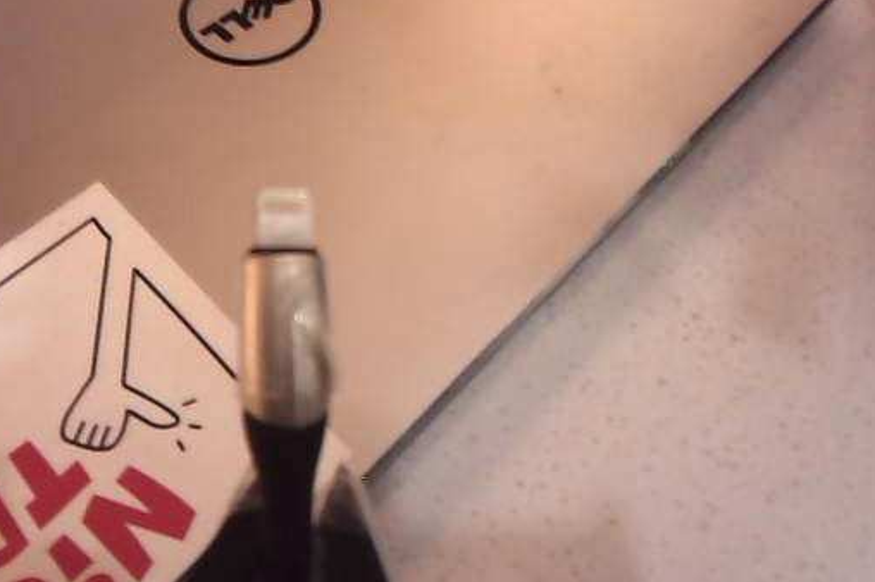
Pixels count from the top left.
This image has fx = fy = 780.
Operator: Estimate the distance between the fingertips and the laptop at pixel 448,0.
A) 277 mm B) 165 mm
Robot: B
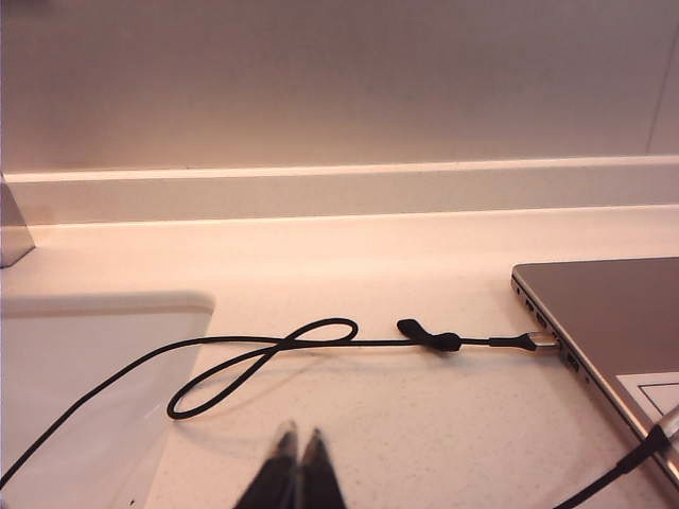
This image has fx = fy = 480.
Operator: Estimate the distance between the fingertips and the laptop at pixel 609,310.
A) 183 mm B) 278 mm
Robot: B
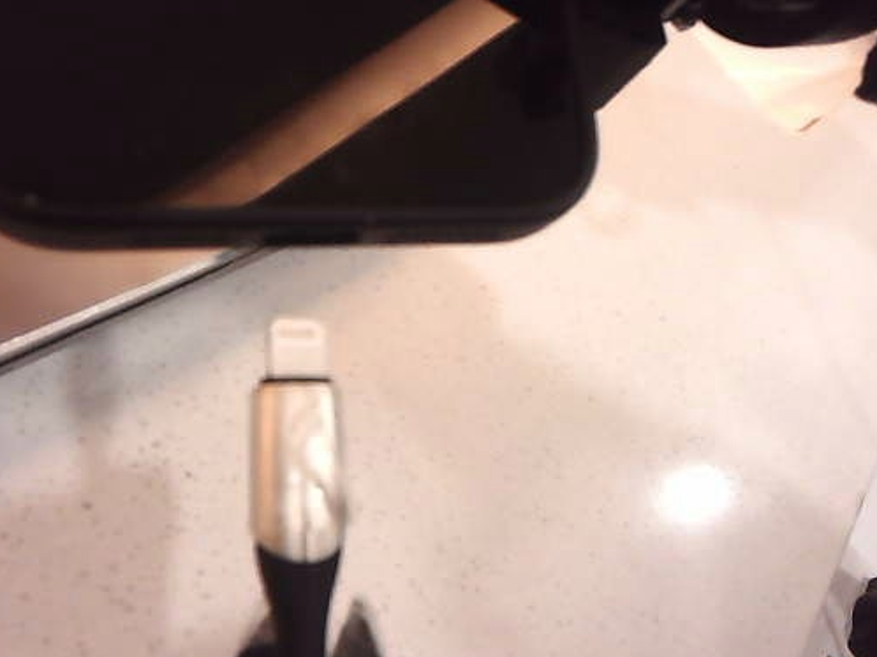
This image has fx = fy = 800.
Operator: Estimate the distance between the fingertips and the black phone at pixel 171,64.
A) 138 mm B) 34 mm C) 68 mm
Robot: C
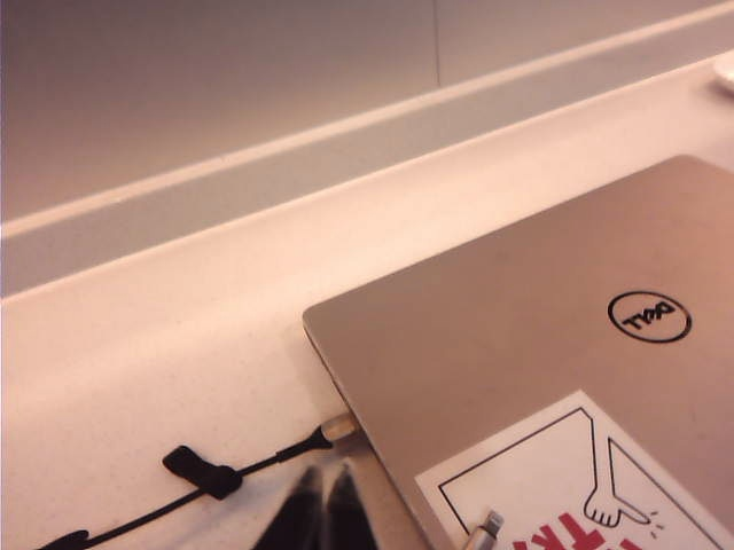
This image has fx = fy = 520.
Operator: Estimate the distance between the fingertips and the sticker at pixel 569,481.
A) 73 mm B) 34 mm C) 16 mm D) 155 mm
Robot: D
